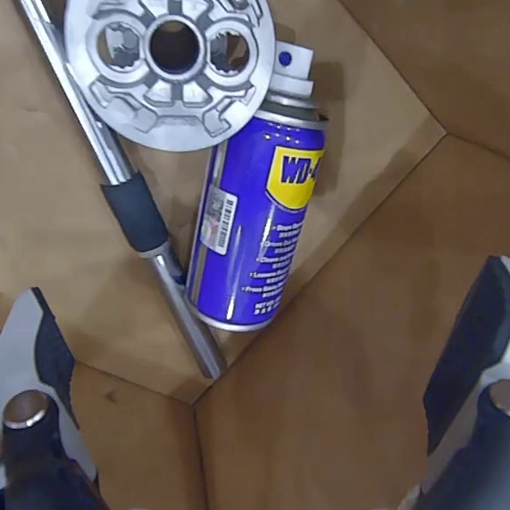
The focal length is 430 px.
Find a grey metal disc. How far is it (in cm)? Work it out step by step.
Location: (170, 31)
Edge pixels: (65, 38), (274, 38)
Size in the image = 274 − 65 = 209 px
Physical size ≈ 6.0 cm
Depth = focal length × physical size ÷ size in the image = 430 × 6.0 ÷ 209 = 12.3 cm
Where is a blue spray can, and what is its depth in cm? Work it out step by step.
Location: (261, 175)
Edge pixels: (221, 327), (295, 47)
Size in the image = √((295 − 221)² + (327 − 47)²) = 290 px
Physical size ≈ 11.8 cm
Depth = focal length × physical size ÷ size in the image = 430 × 11.8 ÷ 290 = 17.5 cm
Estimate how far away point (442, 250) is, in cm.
18.5
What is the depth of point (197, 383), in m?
0.264
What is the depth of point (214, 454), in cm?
23.3
